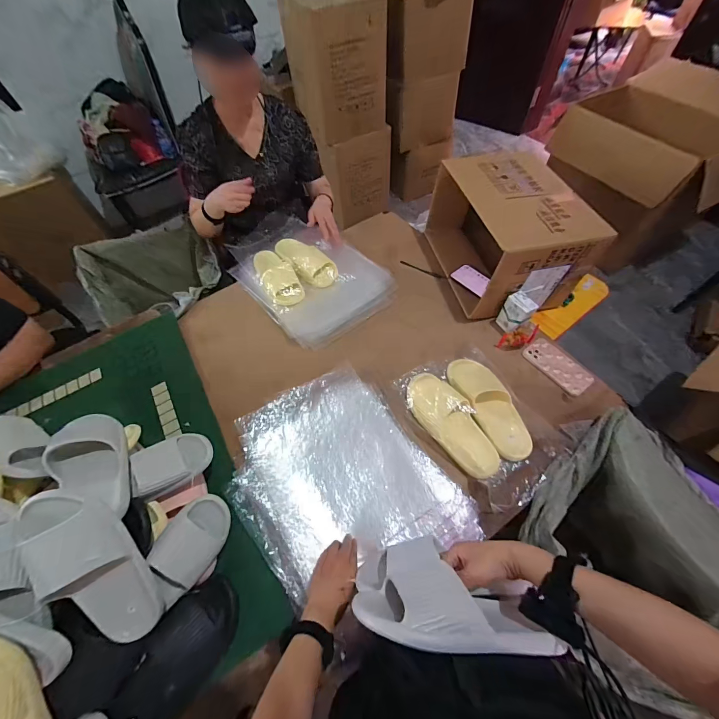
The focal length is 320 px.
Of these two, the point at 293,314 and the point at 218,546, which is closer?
the point at 218,546

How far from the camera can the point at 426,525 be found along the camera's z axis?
23.72 inches

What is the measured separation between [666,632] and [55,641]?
2.413 feet

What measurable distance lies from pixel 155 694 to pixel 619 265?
2.049m

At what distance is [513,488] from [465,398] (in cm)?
20.1

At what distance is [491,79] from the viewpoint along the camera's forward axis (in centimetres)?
208.9

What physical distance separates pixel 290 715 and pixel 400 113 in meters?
2.123

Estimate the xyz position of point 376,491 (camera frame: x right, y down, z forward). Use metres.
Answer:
(0.035, 0.267, 0.645)

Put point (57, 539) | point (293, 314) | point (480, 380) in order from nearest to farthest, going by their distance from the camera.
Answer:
point (57, 539), point (480, 380), point (293, 314)

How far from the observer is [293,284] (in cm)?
90.6

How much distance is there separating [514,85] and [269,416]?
2575mm

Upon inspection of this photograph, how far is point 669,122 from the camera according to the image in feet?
3.945

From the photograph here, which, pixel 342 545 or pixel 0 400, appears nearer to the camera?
pixel 342 545

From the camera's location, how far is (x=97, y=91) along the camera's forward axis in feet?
5.116

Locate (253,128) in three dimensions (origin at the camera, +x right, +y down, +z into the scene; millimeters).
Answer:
(-314, -686, 946)

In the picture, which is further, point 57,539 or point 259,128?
point 259,128

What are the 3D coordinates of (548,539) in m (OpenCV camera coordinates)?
(0.344, 0.328, 0.579)

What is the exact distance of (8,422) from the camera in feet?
1.951

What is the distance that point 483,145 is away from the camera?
2.134m

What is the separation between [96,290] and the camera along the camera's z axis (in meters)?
1.035

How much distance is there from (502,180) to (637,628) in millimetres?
853

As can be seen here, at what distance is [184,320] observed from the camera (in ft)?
3.071

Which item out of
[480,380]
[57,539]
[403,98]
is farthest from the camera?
[403,98]
